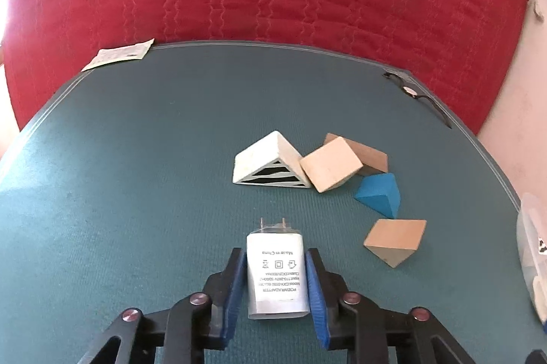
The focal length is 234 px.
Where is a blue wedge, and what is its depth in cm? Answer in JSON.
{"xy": [378, 193], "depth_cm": 16.0}
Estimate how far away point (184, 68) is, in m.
0.298
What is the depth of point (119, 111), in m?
0.213
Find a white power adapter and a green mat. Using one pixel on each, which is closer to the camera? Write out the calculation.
White power adapter: at (276, 276), depth: about 10.5 cm
Green mat: at (125, 193), depth: about 14.6 cm
Compare the depths: 10.5 < 14.6
Closer: white power adapter
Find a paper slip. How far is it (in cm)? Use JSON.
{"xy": [120, 54], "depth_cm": 32.7}
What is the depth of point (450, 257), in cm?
14.9
